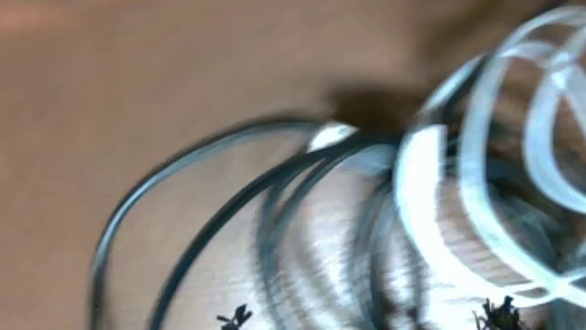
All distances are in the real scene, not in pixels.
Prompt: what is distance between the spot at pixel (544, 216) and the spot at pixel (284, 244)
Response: I get 106 millimeters.

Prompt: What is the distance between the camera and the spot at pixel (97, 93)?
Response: That's 232 millimeters.

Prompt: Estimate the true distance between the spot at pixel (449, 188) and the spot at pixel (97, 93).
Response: Best guess: 151 millimeters.

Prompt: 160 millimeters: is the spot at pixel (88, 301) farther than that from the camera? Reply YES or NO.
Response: YES

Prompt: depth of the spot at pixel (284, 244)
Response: About 225 millimeters.

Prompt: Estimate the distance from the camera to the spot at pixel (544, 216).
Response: That's 198 millimeters.

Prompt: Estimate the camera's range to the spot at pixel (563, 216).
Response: 197 millimeters from the camera.

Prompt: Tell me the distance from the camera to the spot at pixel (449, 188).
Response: Approximately 205 millimeters.

